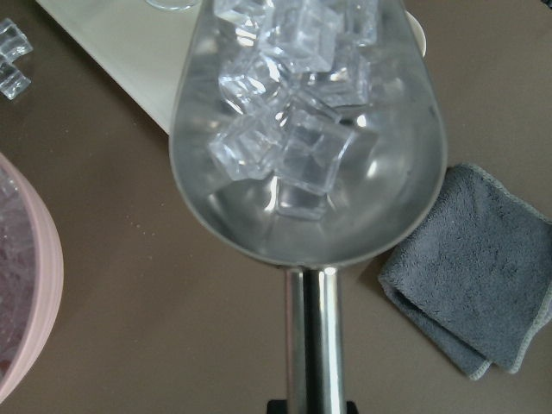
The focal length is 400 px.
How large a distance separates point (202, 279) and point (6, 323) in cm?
12.8

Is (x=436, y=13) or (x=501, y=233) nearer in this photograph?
(x=501, y=233)

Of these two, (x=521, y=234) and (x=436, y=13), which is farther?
(x=436, y=13)

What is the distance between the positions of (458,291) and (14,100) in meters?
0.38

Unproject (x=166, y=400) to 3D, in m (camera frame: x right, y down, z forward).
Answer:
(-0.081, 0.141, 0.289)

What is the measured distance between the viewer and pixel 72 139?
32.0cm

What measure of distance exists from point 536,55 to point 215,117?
0.33 metres

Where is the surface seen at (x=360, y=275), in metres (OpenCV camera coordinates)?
(0.066, 0.055, 0.312)

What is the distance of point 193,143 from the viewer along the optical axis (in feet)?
0.58

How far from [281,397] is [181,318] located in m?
0.09

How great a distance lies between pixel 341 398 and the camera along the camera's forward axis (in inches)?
4.08

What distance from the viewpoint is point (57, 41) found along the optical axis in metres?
0.34

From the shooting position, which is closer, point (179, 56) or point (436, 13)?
point (179, 56)

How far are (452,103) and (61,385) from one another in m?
0.38

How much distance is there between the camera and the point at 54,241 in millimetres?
238

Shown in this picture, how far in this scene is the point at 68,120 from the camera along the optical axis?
323 mm

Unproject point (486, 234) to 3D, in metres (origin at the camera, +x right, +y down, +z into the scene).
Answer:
(0.165, 0.023, 0.316)

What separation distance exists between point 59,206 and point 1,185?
58 millimetres

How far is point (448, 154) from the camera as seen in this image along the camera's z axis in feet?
1.10

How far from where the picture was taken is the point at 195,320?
0.30 meters

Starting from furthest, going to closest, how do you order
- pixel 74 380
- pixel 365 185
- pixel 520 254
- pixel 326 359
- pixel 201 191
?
pixel 520 254, pixel 74 380, pixel 365 185, pixel 201 191, pixel 326 359

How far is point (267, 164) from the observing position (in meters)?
0.17

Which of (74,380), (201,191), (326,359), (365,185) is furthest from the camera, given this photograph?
(74,380)
